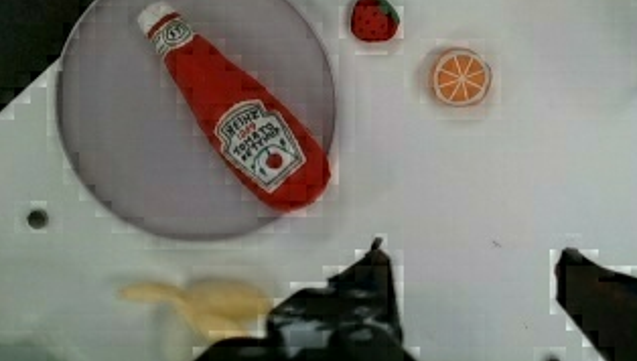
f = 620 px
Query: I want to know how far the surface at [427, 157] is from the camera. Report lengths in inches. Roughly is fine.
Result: 23 inches
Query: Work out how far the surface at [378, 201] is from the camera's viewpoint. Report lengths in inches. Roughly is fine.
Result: 23 inches
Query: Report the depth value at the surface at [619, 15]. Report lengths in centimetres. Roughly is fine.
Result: 55 centimetres
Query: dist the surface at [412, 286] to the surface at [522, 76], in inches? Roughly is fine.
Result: 9 inches
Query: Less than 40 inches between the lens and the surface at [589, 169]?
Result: yes
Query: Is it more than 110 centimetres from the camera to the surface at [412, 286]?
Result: no
